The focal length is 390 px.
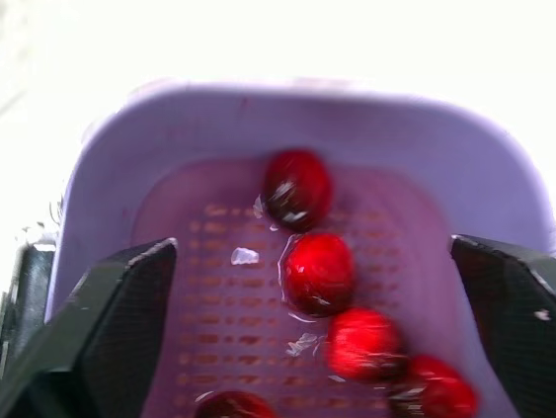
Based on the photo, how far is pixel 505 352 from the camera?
0.247 ft

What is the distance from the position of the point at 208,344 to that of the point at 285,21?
18.2 cm

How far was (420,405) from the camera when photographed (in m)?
0.140

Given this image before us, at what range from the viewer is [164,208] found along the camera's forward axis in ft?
0.534

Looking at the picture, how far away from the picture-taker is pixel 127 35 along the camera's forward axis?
0.219 m

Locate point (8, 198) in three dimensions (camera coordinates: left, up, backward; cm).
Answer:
(13.2, 0.5, -18.9)

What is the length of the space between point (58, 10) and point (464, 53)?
0.770 feet

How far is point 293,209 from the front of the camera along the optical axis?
154 millimetres

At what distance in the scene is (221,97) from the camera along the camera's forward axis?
11.8cm

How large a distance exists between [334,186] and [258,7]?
0.425 ft

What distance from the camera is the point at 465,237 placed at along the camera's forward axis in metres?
0.096

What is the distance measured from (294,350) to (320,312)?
2.0 centimetres

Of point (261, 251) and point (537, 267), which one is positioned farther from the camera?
point (261, 251)

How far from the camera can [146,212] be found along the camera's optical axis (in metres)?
0.160

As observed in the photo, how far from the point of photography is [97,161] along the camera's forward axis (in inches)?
4.62

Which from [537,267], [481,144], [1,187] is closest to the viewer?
[537,267]

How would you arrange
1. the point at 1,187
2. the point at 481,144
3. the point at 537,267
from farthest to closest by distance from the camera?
the point at 1,187, the point at 481,144, the point at 537,267

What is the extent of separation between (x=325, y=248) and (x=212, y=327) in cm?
5.6

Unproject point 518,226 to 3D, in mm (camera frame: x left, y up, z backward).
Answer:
(-83, -6, -131)

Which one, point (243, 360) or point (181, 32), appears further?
point (181, 32)

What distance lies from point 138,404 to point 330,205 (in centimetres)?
11.2

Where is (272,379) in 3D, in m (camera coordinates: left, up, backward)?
(0.003, -0.069, -0.155)

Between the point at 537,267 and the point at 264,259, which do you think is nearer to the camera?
the point at 537,267
